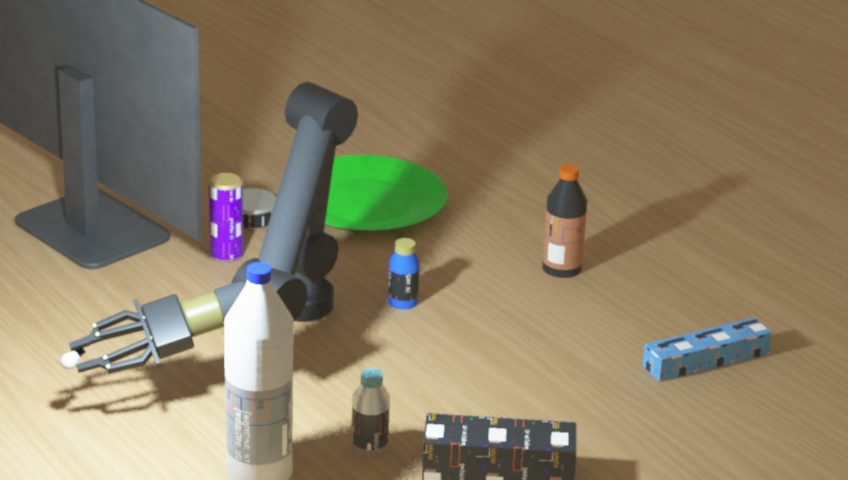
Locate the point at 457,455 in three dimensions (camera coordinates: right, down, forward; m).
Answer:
(0.044, 0.284, 2.768)

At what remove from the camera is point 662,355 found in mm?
3027

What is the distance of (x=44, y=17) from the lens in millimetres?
3266

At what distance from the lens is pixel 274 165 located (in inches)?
141.51

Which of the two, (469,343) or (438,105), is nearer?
(469,343)

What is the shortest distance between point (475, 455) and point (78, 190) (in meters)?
0.890

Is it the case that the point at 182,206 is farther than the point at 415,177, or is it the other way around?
the point at 415,177

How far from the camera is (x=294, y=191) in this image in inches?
116.36

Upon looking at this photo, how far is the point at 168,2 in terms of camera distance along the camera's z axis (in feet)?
13.794

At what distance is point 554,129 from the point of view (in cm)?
375.8

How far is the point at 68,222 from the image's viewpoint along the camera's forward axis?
335.8cm

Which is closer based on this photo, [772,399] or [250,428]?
[250,428]

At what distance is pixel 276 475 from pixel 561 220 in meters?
0.711

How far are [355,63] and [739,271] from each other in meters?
0.981

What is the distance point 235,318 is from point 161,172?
55.3 centimetres

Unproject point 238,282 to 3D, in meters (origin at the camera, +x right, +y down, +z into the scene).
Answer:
(-0.255, 0.058, 2.887)

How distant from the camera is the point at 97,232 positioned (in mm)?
3343
